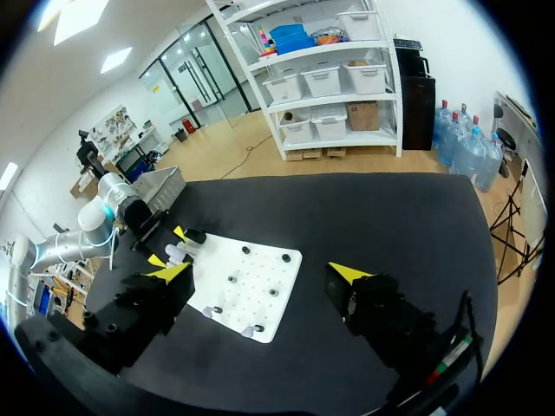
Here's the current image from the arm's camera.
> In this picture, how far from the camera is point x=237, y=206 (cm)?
43.3 cm.
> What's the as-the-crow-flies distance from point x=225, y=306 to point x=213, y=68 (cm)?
391.9 cm.
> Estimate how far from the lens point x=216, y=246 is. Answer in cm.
36.3 cm.
